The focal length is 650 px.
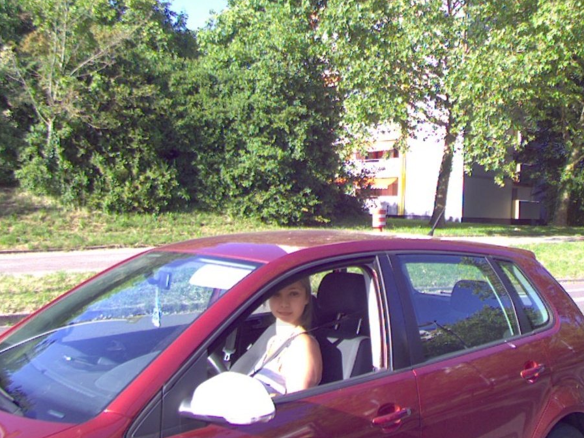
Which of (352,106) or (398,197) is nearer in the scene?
(352,106)

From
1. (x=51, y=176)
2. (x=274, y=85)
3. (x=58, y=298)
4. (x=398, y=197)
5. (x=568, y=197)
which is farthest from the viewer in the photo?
(x=398, y=197)

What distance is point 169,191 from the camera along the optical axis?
21081mm

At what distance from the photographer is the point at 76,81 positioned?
763 inches

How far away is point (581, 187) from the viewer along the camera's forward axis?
37265 millimetres

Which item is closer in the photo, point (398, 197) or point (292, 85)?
point (292, 85)

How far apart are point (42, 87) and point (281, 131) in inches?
308

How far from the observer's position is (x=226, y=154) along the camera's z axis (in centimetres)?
2191

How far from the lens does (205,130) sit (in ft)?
73.2

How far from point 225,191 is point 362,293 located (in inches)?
743

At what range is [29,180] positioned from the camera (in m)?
19.0

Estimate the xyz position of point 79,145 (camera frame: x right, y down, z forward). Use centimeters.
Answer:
(-655, -218, 2033)

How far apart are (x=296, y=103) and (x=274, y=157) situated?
96.4 inches

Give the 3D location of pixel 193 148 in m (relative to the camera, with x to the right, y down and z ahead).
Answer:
(-3.37, -2.31, 22.36)

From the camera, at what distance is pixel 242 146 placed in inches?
893

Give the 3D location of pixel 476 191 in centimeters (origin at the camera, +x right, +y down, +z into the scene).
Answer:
(1311, -184, 4541)

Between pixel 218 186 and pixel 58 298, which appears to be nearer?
pixel 58 298

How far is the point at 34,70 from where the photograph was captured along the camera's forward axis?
21985 millimetres

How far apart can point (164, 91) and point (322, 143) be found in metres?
5.93

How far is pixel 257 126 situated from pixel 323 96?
3.33 metres

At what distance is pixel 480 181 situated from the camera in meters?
45.7

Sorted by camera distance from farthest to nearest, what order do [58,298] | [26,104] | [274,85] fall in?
1. [274,85]
2. [26,104]
3. [58,298]

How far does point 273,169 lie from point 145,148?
439cm
